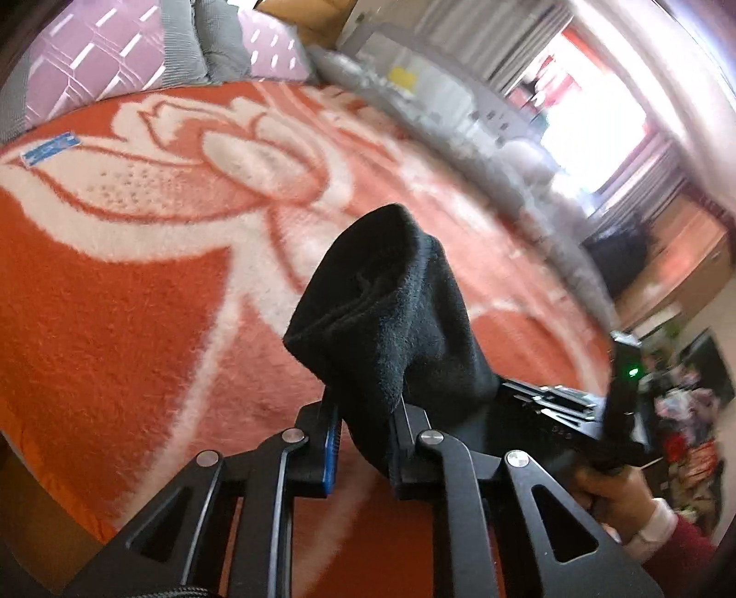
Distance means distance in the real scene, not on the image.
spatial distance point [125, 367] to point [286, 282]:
16.9cm.
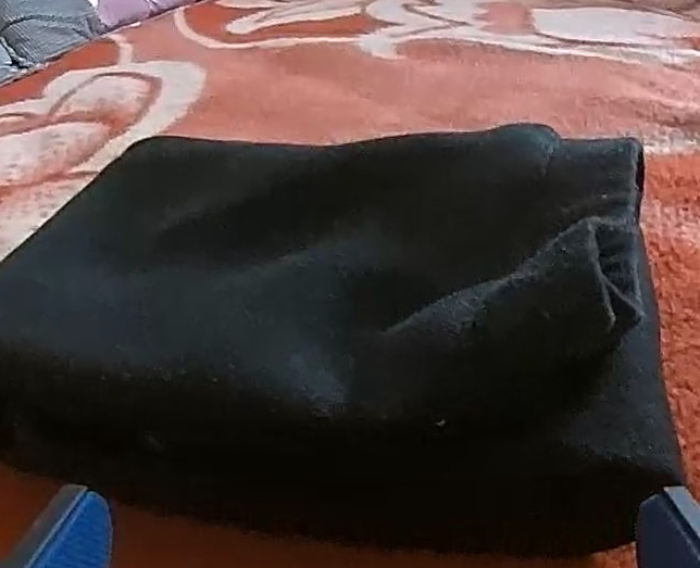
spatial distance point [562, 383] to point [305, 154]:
13.0cm.
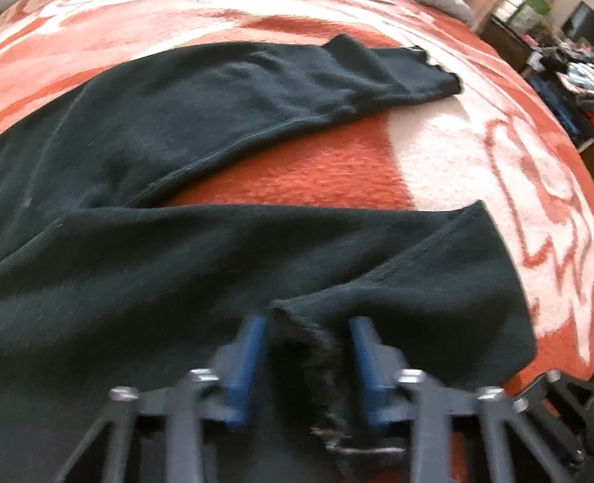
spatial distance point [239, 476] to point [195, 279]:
10.3cm.
